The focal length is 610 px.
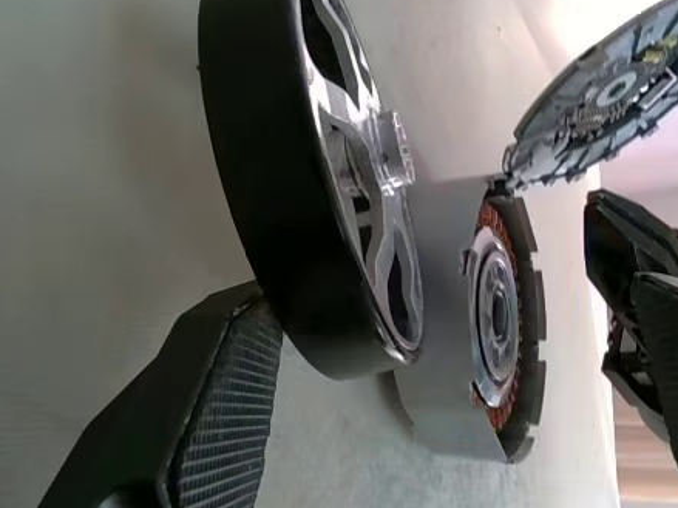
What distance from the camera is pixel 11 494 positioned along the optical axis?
0.086 metres

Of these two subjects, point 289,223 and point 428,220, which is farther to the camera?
point 428,220

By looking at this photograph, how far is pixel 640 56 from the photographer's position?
0.178m

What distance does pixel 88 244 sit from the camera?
9.8cm

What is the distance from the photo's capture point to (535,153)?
0.643 feet

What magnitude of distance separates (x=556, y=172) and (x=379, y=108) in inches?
4.38

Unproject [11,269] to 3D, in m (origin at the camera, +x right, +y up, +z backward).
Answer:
(-0.045, -0.002, -0.088)

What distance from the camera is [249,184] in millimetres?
77

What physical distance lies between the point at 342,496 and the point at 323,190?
0.107 meters

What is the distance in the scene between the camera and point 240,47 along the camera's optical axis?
0.078m

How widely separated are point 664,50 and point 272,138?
0.163 metres

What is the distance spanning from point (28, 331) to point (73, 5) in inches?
2.04

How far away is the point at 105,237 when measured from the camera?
3.97 inches

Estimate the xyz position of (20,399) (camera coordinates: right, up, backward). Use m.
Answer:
(-0.044, -0.020, -0.088)

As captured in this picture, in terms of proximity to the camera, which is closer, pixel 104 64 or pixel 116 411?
pixel 116 411

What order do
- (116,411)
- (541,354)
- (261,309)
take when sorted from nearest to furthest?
(116,411), (261,309), (541,354)

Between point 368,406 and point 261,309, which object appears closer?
point 261,309

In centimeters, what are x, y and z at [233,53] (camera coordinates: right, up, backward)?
(-1.3, 2.6, -7.8)

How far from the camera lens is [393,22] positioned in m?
0.205

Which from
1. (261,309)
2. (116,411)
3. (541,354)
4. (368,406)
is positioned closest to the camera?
(116,411)

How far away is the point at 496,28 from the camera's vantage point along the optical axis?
326mm

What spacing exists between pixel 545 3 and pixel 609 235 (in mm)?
343
